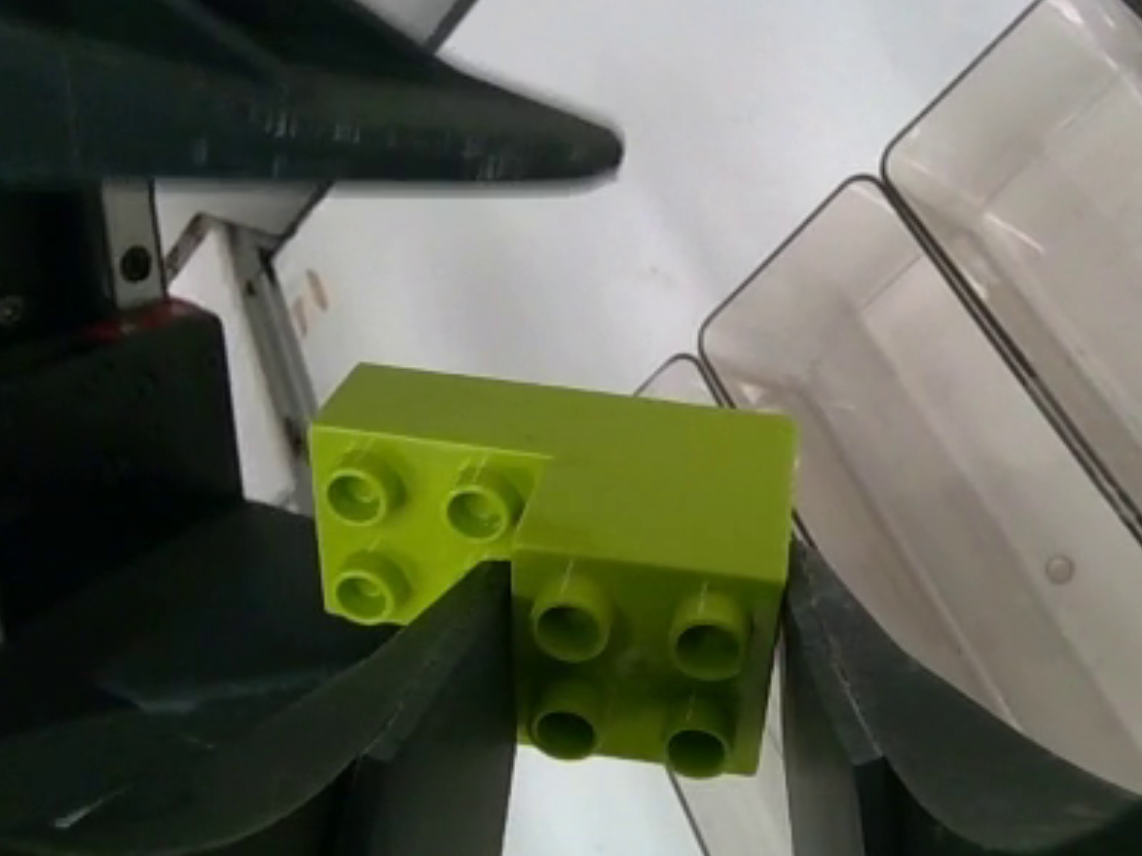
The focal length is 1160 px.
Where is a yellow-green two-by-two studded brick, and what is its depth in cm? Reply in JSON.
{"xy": [638, 515], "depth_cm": 13.5}
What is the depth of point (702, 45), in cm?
46.3
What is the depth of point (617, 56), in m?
0.49
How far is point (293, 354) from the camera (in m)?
0.62
